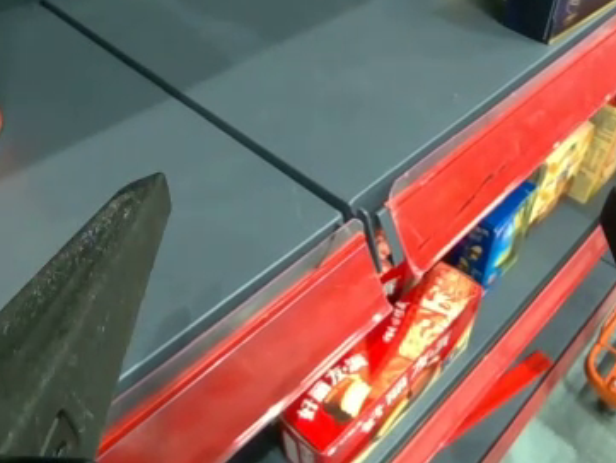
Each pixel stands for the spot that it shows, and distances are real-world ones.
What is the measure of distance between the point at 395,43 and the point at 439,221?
125 millimetres

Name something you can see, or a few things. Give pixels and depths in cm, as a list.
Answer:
- grey shelf (188, 105): 30.0 cm

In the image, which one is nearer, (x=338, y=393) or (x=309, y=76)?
(x=309, y=76)

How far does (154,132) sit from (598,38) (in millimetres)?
268

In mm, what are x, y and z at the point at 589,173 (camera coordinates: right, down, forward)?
(394, -81, 773)

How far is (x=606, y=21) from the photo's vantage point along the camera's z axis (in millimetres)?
341

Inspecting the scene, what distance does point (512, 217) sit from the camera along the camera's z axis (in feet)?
2.12

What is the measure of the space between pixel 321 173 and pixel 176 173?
65 millimetres

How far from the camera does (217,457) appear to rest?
0.668 feet

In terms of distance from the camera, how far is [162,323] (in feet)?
0.66

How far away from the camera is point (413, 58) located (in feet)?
1.04

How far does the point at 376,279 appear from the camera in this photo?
0.24 meters

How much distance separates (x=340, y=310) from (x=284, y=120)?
10.3 cm

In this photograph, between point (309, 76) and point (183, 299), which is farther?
point (309, 76)

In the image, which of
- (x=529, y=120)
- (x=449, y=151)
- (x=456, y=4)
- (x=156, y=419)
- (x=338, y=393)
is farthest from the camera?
(x=338, y=393)

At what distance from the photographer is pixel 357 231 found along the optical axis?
22.9 centimetres

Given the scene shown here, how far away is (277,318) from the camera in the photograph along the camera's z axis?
21.2cm

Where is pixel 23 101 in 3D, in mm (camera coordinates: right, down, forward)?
(-147, -67, 302)
